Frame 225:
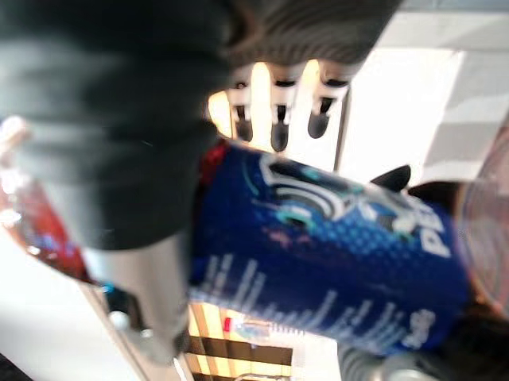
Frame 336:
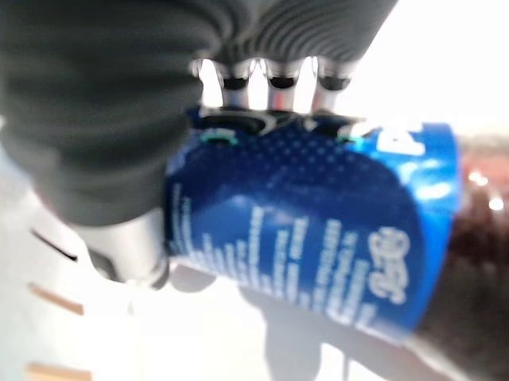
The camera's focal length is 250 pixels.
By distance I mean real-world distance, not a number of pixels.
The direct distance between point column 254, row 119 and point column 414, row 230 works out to 2.5 inches.
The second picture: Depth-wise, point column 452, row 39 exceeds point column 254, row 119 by 3.0 inches.
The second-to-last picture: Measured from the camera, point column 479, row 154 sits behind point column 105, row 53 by 6.4 inches.
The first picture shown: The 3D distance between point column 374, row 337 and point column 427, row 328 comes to 0.7 inches.
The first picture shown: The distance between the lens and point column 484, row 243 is 3.5 inches.
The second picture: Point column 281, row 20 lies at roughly 2.5 inches from the camera.
